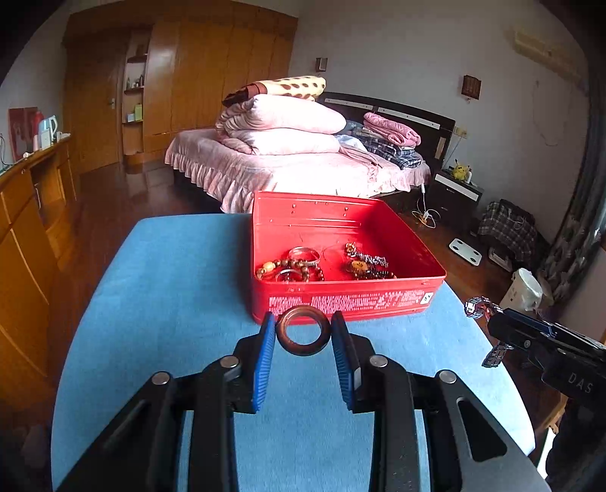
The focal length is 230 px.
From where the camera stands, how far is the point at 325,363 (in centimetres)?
22.5

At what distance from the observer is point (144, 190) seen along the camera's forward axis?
5.905ft

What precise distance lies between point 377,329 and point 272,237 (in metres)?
0.230

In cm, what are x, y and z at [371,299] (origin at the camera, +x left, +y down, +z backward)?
(-7.8, 4.8, -25.7)

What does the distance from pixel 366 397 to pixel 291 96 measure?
4.218ft

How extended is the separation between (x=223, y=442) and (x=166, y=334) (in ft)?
0.731

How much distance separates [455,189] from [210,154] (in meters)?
1.993

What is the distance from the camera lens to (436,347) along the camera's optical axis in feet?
0.822

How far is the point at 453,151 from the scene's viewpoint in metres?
1.862

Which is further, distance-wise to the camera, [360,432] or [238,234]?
[238,234]

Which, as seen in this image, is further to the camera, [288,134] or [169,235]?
[288,134]

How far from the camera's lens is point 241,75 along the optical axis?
101.62 inches

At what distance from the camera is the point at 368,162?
1368 millimetres

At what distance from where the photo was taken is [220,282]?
0.298 meters

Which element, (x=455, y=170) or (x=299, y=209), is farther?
(x=455, y=170)

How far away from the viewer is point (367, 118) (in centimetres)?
160.4

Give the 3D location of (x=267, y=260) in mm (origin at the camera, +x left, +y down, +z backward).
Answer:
(53, 4, -347)

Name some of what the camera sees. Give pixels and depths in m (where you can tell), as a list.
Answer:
- open red tin [349, 303]: 0.252 m
- brown ring [303, 330]
- tabletop [171, 303]: 0.254 m
